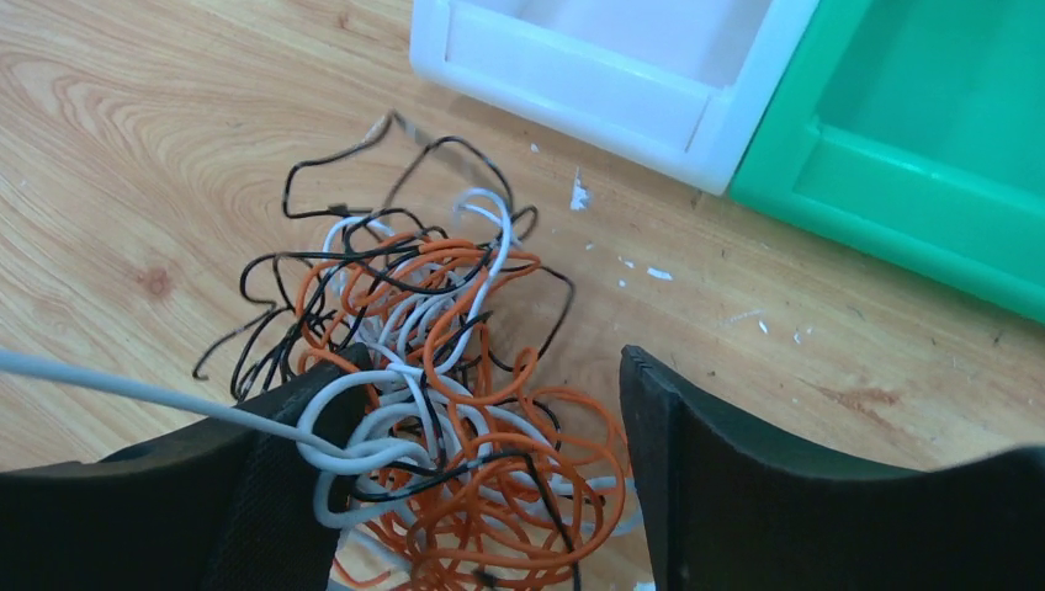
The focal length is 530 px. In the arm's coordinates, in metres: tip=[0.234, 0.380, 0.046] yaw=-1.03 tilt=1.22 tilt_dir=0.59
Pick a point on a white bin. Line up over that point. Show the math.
White bin: at (647, 76)
Where the gripper would land: (512, 381)
Error right in the picture ≈ 0.047 m
Error up in the picture ≈ 0.084 m
Picture right, in the arm's axes = (cos(yaw), sin(yaw)) = (cos(-1.03), sin(-1.03)) = (0.515, -0.857)
Picture up, in the arm's axes = (-sin(yaw), cos(yaw)) = (0.857, 0.515)
Move = error right × picture right + error up × picture up = 0.047 × (0.515, -0.857) + 0.084 × (0.857, 0.515) = (0.096, 0.003) m
Target = tip + move = (0.234, 0.380) + (0.096, 0.003) = (0.330, 0.383) m
Length of the move = √(0.096² + 0.003²) = 0.096 m
Lined up before the move (within 0.02 m)? 0.096 ≥ 0.02, so no
